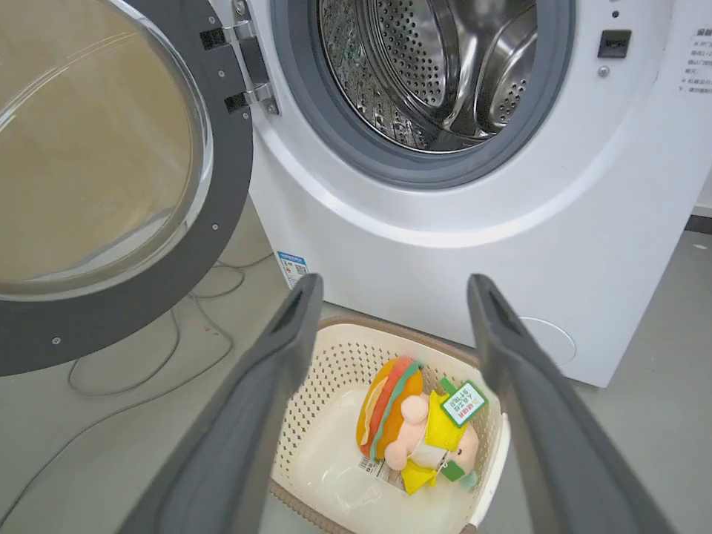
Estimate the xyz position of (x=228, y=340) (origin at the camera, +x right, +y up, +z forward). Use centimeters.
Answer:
(-26.5, -15.2, 78.8)

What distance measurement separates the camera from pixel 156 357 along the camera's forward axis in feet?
2.586

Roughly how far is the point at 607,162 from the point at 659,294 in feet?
1.650

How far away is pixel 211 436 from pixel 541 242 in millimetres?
430

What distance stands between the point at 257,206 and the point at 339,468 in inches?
17.66

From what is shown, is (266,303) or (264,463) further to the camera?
(266,303)

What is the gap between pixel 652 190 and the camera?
317 mm

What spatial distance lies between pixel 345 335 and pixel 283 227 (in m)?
0.237

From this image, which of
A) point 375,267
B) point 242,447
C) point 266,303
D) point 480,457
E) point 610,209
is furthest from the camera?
point 266,303

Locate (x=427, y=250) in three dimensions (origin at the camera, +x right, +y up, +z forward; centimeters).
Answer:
(10.3, 2.5, 52.1)

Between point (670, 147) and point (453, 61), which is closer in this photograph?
point (670, 147)

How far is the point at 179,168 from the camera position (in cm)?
46.9

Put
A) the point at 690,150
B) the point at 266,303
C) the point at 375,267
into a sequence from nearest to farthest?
the point at 690,150 < the point at 375,267 < the point at 266,303

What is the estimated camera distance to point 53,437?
26.76 inches

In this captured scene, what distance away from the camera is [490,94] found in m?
0.705

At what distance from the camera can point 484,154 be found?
0.404 m

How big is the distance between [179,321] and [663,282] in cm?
103.7

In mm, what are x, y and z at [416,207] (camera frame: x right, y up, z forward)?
(84, 84, 503)

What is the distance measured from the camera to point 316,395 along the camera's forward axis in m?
0.583

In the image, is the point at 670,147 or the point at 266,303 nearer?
the point at 670,147

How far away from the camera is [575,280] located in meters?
0.423

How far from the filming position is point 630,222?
0.348 meters

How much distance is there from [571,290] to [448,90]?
20.12 inches
